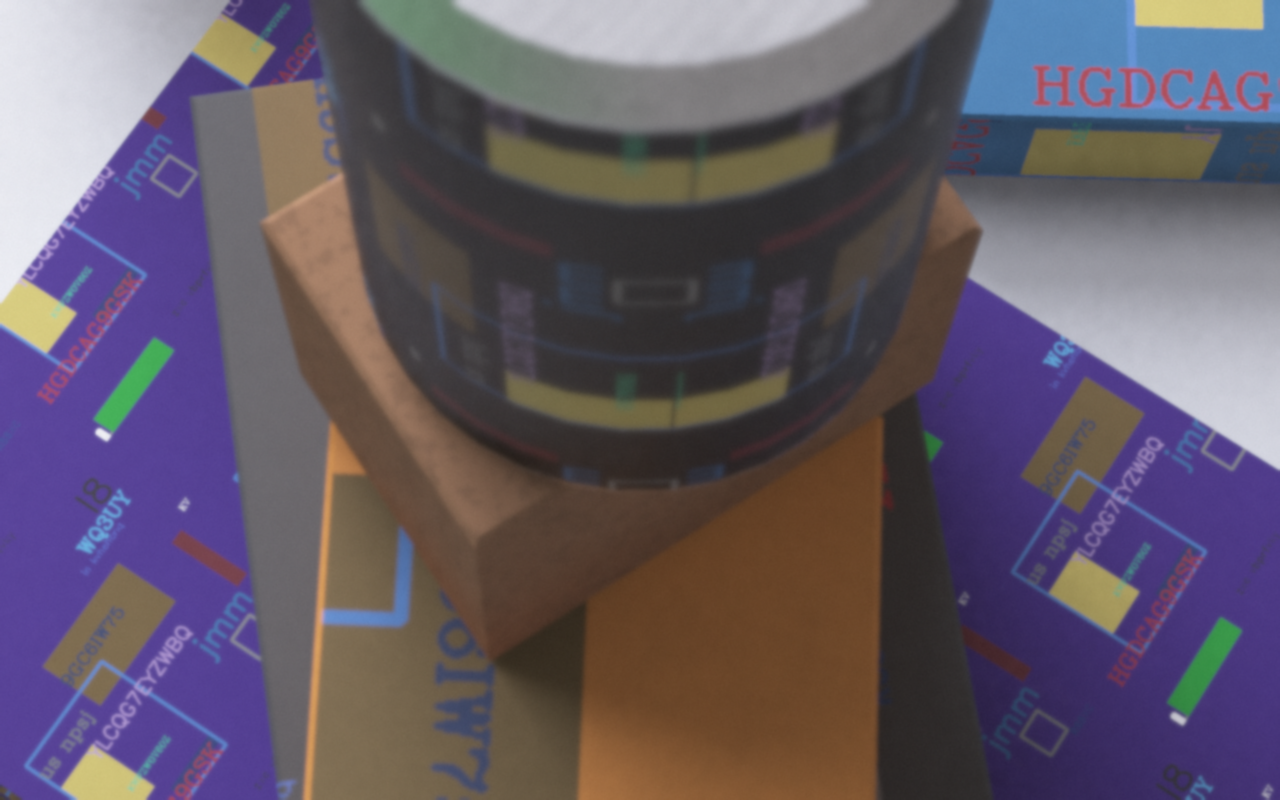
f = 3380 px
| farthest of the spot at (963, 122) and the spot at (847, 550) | The spot at (963, 122) |
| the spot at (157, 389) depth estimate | 58.9 centimetres |
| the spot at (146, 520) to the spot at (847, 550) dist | 16.9 centimetres |
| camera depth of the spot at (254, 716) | 57.2 centimetres |
